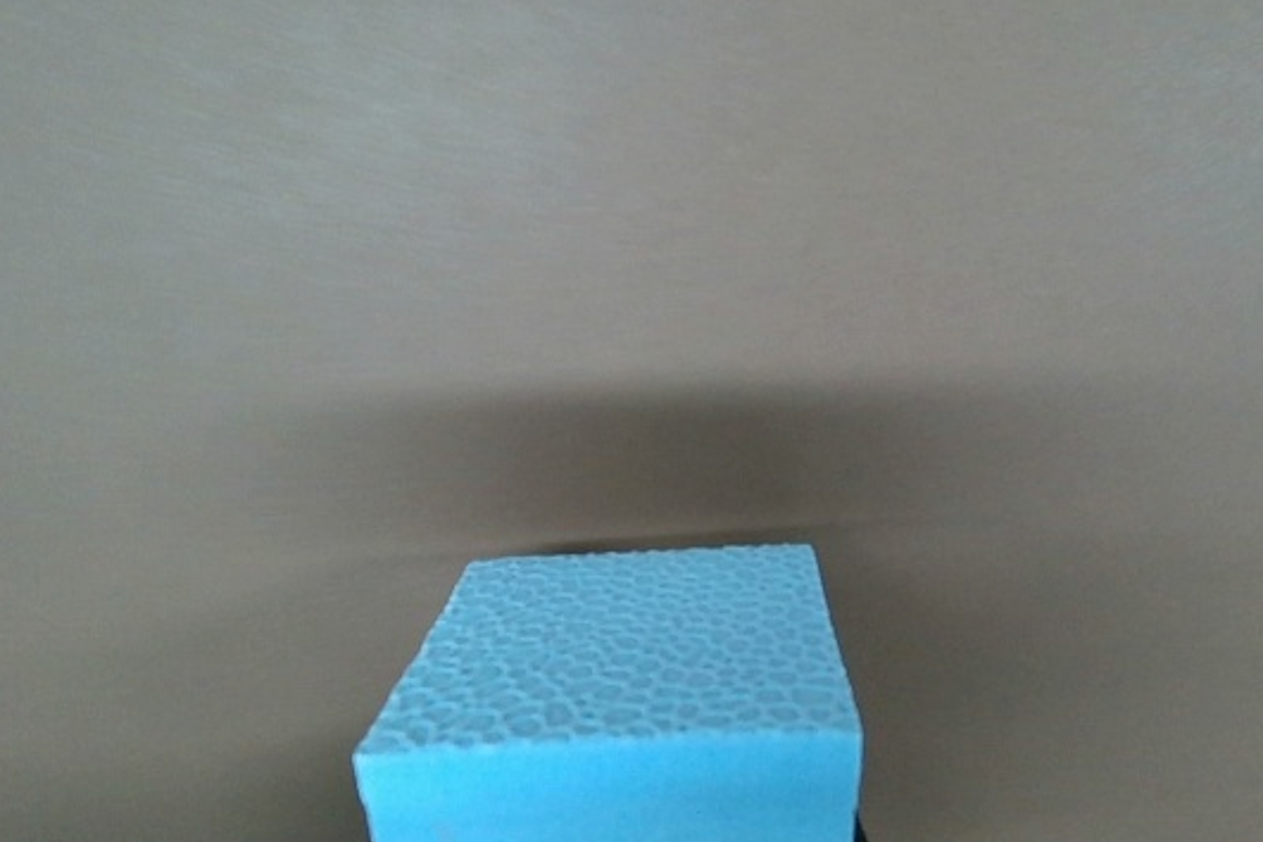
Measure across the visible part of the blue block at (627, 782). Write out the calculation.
Real size ~ 5.7 cm
Edges: (360, 782), (857, 782)
Apparent size = 857 - 360 = 497 px
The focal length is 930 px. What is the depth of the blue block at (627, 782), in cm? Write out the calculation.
Depth = focal length * real size / apparent size = 930 * 5.7 / 497 = 10.7 cm
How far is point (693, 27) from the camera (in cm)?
16.8
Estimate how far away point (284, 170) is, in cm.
16.5
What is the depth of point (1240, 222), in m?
0.192
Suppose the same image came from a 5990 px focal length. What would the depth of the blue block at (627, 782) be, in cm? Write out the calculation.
Depth = focal length * real size / apparent size = 5990 * 5.7 / 497 = 68.7 cm
